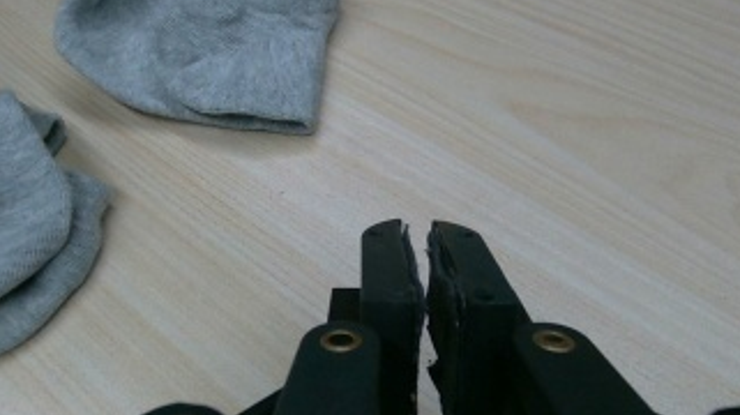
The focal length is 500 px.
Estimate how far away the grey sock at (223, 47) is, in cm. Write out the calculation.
Physical size ≈ 9.0 cm
Edges: (58, 47), (323, 47)
Size in pixels = 323 - 58 = 265 px
Distance = focal length · physical size / size in pixels = 500 · 9.0 / 265 = 17.0 cm
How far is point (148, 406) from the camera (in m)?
0.126
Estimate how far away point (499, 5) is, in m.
0.208
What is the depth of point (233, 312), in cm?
13.9
